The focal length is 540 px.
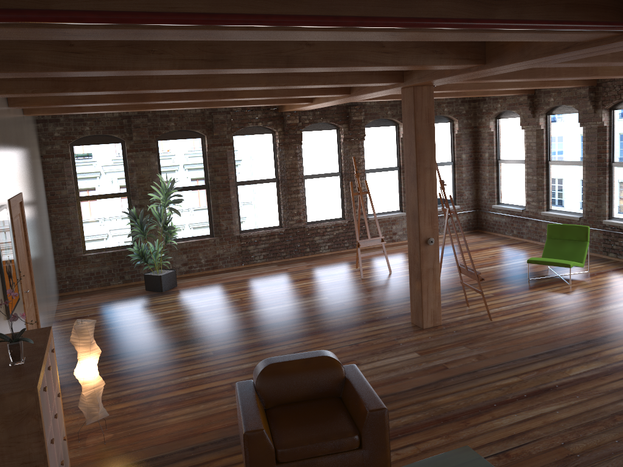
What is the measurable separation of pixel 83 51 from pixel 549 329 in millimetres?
5961

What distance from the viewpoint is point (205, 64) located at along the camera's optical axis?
4.16 metres

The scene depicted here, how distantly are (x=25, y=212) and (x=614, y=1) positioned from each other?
653 centimetres

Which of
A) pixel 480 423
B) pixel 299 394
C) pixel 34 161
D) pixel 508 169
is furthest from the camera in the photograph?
pixel 508 169

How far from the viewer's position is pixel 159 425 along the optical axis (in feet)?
16.4

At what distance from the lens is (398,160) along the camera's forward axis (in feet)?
40.4

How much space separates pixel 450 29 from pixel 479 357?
13.2 ft

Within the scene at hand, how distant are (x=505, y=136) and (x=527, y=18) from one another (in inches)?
365

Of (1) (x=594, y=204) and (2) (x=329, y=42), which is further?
(1) (x=594, y=204)

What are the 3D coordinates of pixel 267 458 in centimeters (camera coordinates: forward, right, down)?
(377, -31, 175)

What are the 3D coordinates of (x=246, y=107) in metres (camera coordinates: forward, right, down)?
(10.67, -1.28, -1.99)

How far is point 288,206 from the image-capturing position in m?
11.2

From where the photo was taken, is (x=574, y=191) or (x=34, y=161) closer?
(x=34, y=161)

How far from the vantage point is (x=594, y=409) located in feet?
15.7

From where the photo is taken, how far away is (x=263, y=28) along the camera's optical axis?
281cm

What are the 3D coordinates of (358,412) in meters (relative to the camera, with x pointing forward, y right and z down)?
(4.06, 0.35, 1.54)

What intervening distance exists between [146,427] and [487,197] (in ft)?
32.4

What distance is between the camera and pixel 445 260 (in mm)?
10464

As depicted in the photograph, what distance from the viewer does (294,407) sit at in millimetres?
4326

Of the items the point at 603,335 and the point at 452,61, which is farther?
the point at 603,335

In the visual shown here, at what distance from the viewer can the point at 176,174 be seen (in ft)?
34.5

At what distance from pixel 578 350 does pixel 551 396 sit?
3.97 feet

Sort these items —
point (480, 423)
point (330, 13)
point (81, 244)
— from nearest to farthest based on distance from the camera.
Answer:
point (330, 13), point (480, 423), point (81, 244)
